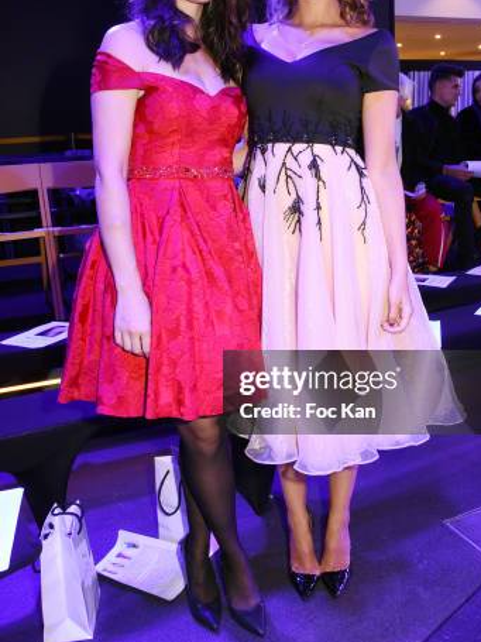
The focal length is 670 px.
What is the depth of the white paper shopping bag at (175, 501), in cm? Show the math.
Edges: (163, 455), (211, 556)
True size ≈ 31.9 cm
Apparent size = √((211 - 163)² + (556 - 455)²) = 112 px
Depth = focal length · true size / apparent size = 670 · 31.9 / 112 = 190.8 cm
